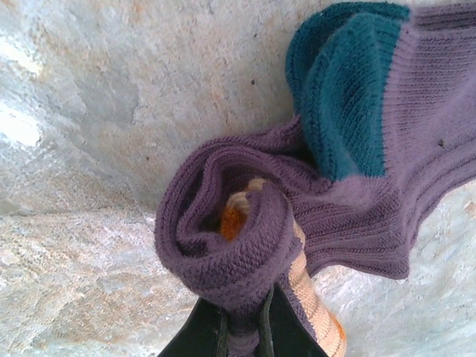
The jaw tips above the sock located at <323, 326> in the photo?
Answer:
yes
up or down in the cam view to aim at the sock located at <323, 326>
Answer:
down
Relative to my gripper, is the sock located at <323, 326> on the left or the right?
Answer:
right
